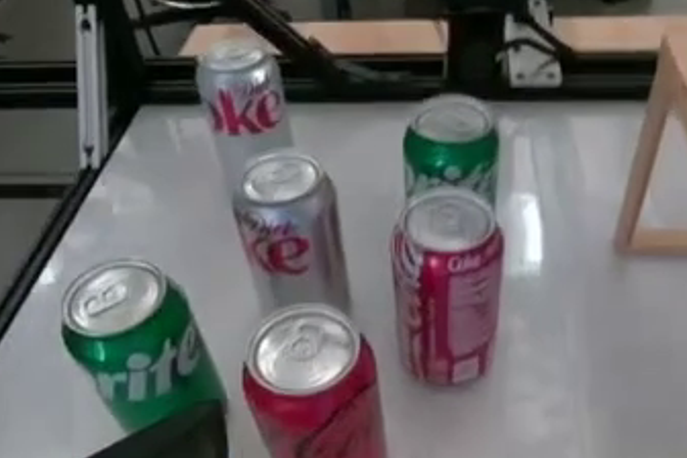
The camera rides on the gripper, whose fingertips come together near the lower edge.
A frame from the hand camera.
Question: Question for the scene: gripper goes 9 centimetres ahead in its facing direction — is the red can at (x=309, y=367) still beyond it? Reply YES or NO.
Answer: YES

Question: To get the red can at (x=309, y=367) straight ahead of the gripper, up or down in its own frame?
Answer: Down

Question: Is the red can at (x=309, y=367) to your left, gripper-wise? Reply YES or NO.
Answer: YES

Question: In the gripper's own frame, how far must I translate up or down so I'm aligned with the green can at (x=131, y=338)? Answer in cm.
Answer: Down: 6.9 centimetres

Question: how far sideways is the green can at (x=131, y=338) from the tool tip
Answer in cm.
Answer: Left: 14.7 centimetres

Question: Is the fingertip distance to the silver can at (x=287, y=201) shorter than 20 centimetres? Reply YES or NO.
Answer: NO

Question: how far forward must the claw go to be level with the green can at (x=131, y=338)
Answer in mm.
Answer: 213 millimetres

